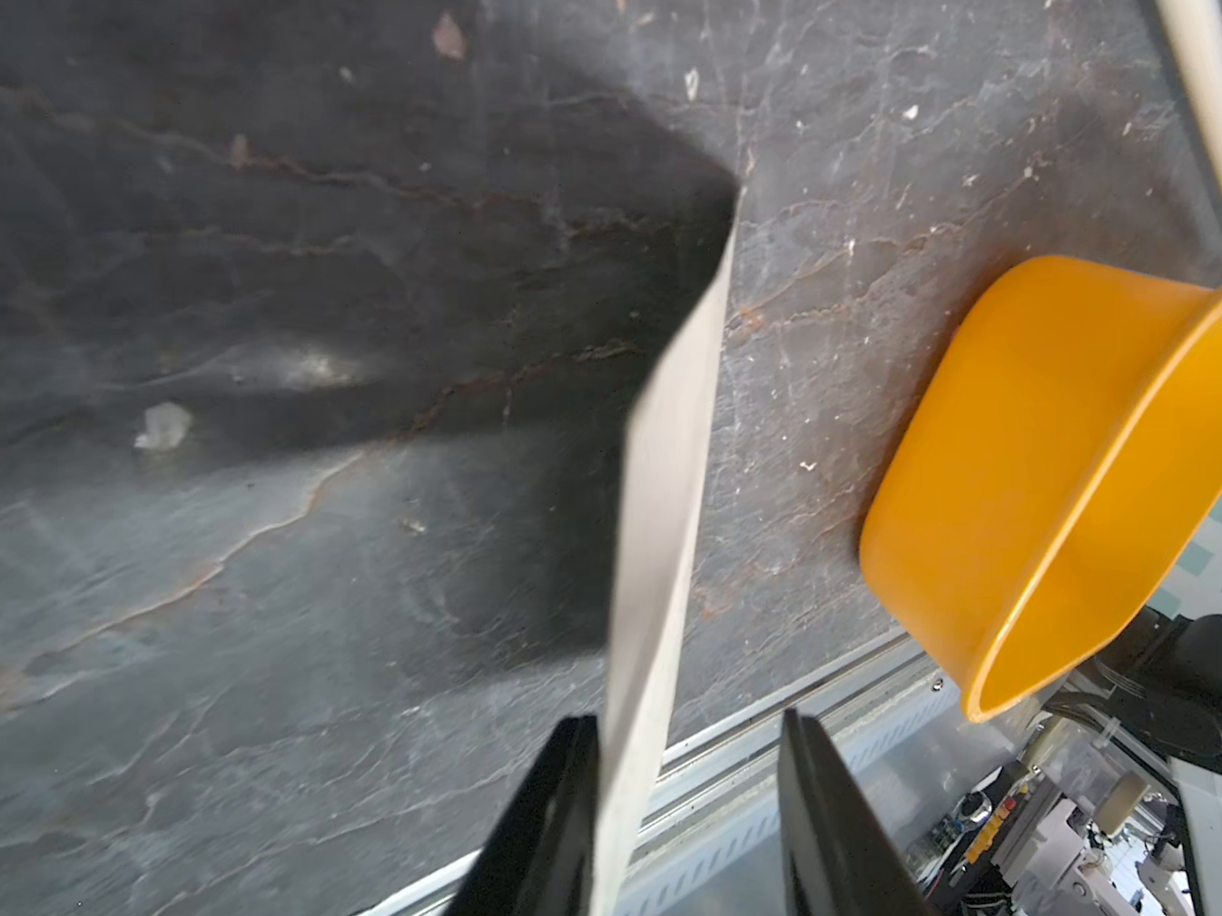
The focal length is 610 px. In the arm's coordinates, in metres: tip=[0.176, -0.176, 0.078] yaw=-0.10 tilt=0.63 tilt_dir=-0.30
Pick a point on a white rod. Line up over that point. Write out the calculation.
White rod: pixel (1193, 9)
Spot straight below the gripper: (517, 506)
Gap right in the picture ≈ 0.248 m
Gap up in the picture ≈ 0.086 m
Picture right, in the arm's axes = (cos(yaw), sin(yaw)) = (cos(-0.10), sin(-0.10)) = (0.995, -0.100)
Picture up, in the arm's axes = (-sin(yaw), cos(yaw)) = (0.100, 0.995)
Move = gap right × picture right + gap up × picture up = 0.248 × (0.995, -0.100) + 0.086 × (0.100, 0.995) = (0.255, 0.061) m
Goal = tip + move = (0.176, -0.176) + (0.255, 0.061) = (0.431, -0.115) m
Distance to move = √(0.255² + 0.061²) = 0.262 m
Already lined up (within 0.02 m)? 0.262 ≥ 0.02, so no
